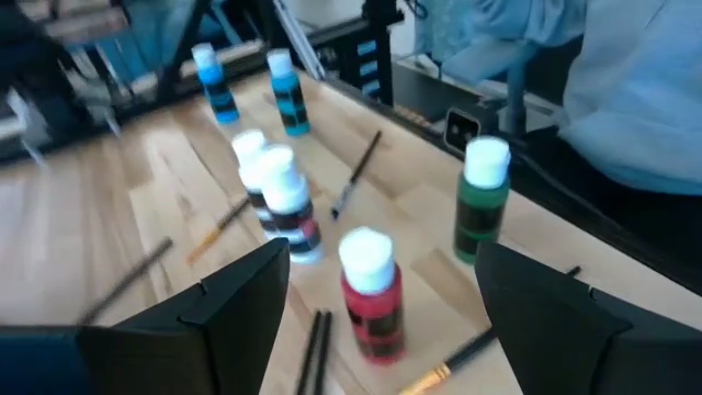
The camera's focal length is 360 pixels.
**Suppose the white cap seen at (366, 245) was accidentally set down in the green bottle seen at (484, 180)'s spot. To return it, should it go right or left in this view?
A. right
B. left**
B. left

**Suppose a bug flipped the camera feed horizontally. Would the green bottle seen at (484, 180) then show up to the right or left of the white cap seen at (366, 245)?
A. left
B. right**
A. left

**If a horizontal line swept down the image from its top edge, which would it touch first, the white cap seen at (366, 245) or the green bottle seen at (484, 180)?
A. the white cap
B. the green bottle**
B. the green bottle

**In a top-to-bottom list of what's in the photo, would the small red paint bottle seen at (371, 278) be placed after the green bottle seen at (484, 180)?
A. no
B. yes**
B. yes

